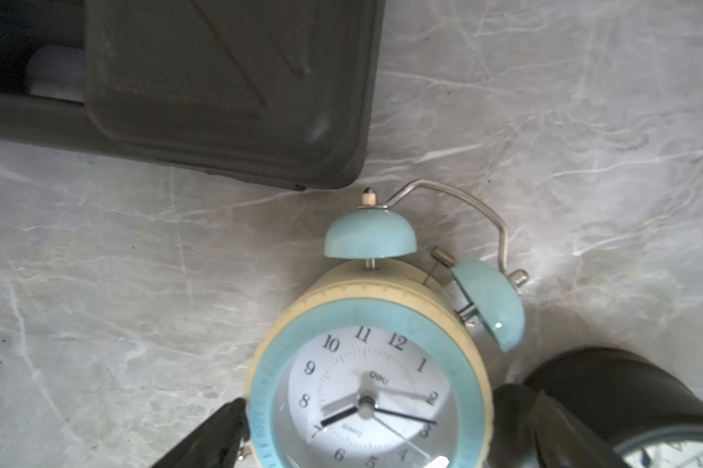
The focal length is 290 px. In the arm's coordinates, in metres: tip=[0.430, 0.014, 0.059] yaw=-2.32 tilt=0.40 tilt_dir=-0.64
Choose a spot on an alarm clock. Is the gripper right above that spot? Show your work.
Alarm clock: at (368, 391)
Spot straight below the gripper: (384, 408)
Gap right in the image ≈ -0.006 m
Gap up in the image ≈ 0.005 m
Image right, in the arm's axes = (cos(yaw), sin(yaw)) = (cos(-2.32), sin(-2.32)) = (-0.681, -0.732)
Image up, in the arm's axes = (-sin(yaw), cos(yaw)) = (0.732, -0.681)
Move = gap right × image right + gap up × image up = -0.006 × (-0.681, -0.732) + 0.005 × (0.732, -0.681) = (0.008, 0.001) m
New position = tip + move = (0.430, 0.014) + (0.008, 0.001) = (0.438, 0.015) m
Length of the move = √(0.008² + 0.001²) = 0.008 m
Lined up (within 0.02 m)? 0.008 < 0.02, so yes
